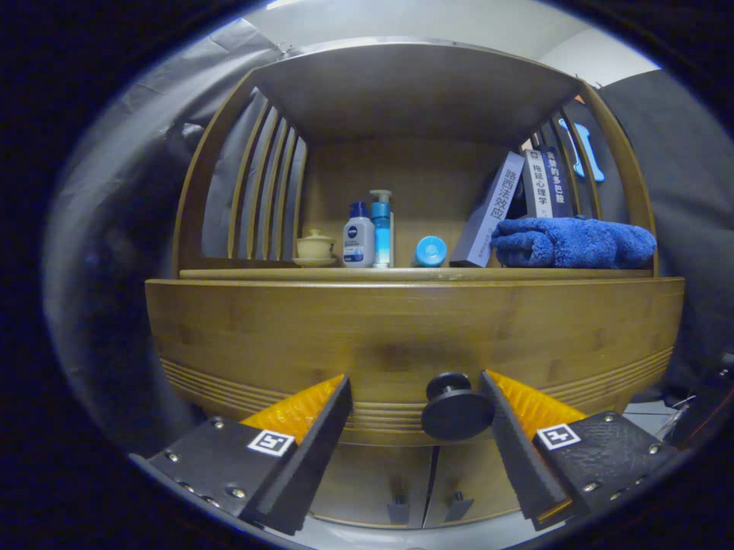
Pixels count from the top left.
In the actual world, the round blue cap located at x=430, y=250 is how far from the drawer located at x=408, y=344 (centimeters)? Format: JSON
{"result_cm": 13.3}
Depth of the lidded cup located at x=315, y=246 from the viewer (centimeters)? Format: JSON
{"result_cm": 45.7}
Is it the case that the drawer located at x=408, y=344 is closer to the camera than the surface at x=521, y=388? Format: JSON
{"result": false}
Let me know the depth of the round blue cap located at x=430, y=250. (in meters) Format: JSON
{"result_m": 0.243}
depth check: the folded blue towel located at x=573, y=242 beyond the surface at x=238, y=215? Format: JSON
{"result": false}
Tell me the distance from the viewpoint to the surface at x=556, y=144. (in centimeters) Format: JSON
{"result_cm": 30.7}
